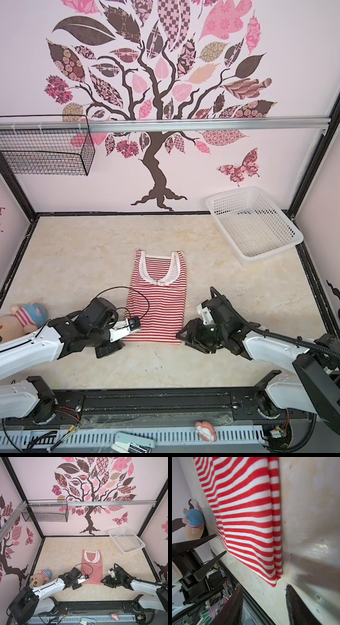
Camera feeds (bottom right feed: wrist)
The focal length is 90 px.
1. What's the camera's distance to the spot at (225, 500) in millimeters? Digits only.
126
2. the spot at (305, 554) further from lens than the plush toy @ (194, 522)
no
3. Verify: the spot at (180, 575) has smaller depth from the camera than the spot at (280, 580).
no
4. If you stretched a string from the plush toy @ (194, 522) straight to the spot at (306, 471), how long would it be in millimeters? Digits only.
495
